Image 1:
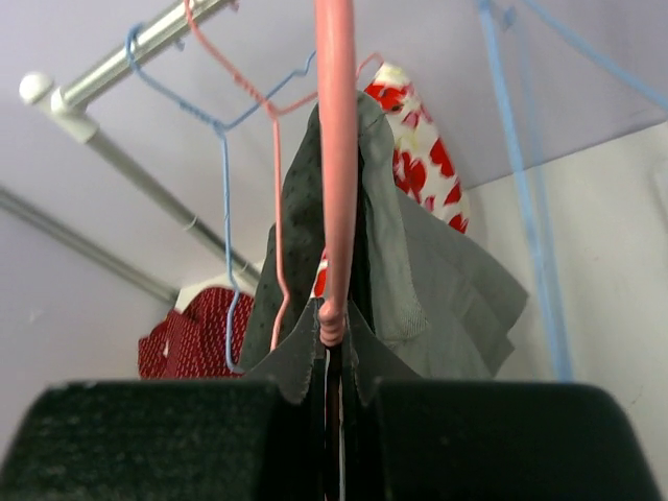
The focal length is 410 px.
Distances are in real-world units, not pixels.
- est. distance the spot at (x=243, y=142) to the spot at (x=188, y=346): 387 mm
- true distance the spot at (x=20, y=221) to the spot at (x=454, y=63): 893 mm
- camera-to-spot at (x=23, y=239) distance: 839 mm
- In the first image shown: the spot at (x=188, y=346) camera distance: 759 mm
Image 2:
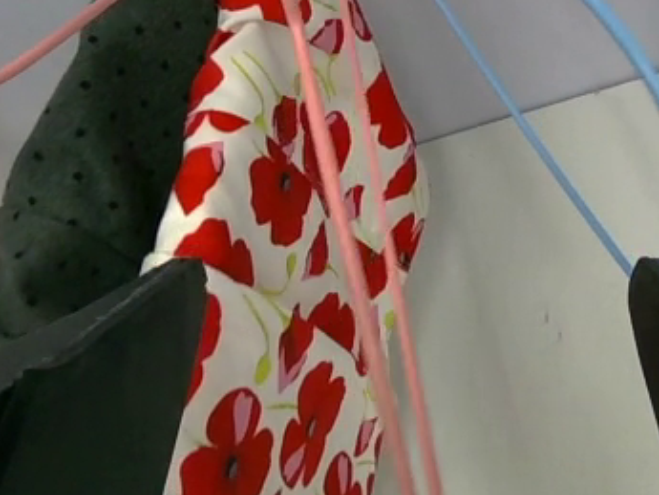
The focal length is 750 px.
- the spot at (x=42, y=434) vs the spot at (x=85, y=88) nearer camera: the spot at (x=42, y=434)
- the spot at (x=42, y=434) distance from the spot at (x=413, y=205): 425 mm
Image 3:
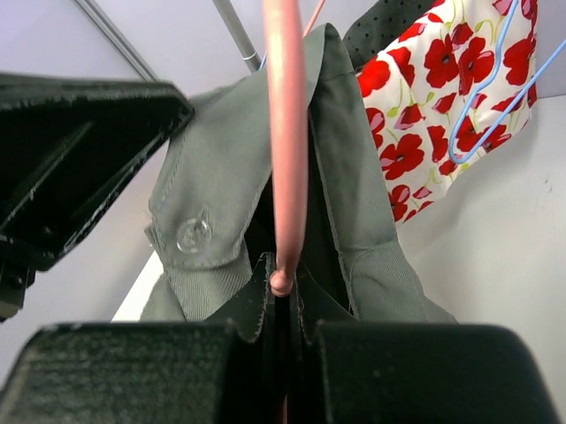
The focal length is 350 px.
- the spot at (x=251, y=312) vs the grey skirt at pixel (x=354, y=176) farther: the grey skirt at pixel (x=354, y=176)
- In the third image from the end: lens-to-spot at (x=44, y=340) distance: 823 mm
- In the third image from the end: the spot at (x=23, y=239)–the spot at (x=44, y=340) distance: 215 mm
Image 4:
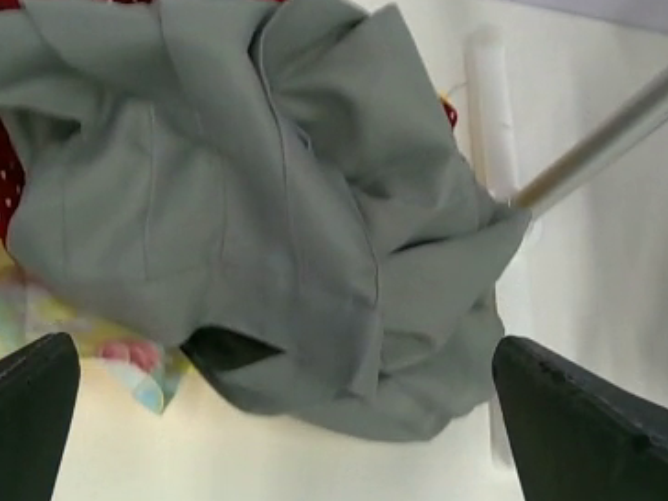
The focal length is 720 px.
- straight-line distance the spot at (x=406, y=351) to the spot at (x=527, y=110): 318 mm
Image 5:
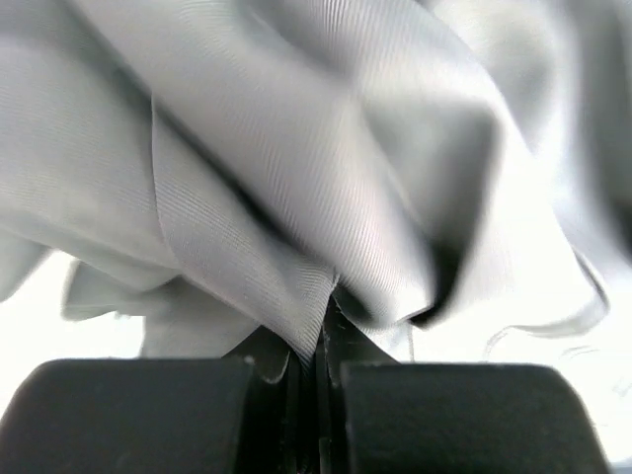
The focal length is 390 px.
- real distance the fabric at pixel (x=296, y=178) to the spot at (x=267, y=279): 29 mm
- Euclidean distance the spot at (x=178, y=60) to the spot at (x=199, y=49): 7 mm
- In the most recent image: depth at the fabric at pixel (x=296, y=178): 106 mm
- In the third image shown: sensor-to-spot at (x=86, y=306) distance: 848 mm
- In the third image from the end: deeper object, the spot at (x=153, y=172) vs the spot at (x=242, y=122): the spot at (x=153, y=172)
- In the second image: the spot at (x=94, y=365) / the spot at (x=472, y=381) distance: 510 mm
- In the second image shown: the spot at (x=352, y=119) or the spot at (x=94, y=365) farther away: the spot at (x=352, y=119)
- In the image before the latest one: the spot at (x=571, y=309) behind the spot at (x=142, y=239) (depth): 233 mm
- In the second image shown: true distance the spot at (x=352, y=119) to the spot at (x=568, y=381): 277 mm
